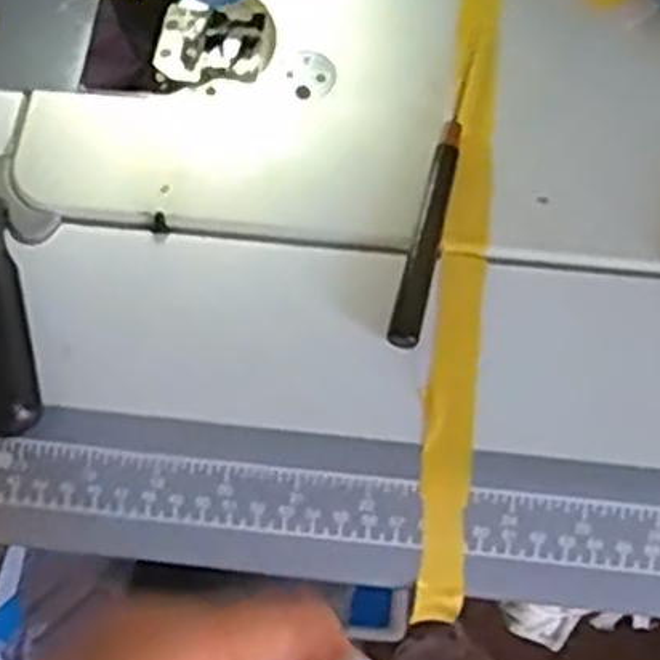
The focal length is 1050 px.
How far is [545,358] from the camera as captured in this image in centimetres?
41.7

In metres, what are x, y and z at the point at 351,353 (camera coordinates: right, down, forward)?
(0.008, 0.008, 0.387)

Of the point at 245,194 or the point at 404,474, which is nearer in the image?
the point at 404,474

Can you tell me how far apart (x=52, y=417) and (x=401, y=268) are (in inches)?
5.49

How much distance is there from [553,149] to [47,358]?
21.2 cm

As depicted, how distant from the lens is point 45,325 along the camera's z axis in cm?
39.3

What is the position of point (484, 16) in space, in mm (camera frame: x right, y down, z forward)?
(64, -131, 438)

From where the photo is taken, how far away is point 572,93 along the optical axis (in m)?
0.428

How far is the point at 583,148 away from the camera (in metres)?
0.419

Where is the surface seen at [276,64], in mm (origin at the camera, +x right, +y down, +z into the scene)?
(-22, -110, 436)

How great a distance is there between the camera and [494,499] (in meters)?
0.373

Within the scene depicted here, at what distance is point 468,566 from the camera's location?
380 mm

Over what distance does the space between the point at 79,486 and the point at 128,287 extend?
77mm

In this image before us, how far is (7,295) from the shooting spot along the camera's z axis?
0.377m

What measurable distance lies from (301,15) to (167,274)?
0.129m

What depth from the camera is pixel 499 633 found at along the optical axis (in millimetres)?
1059

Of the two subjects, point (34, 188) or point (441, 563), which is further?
point (34, 188)

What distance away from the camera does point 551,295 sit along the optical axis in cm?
42.1

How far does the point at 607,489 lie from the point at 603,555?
0.077 ft

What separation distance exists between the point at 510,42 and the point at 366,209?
98 mm

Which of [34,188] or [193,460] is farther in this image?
[34,188]
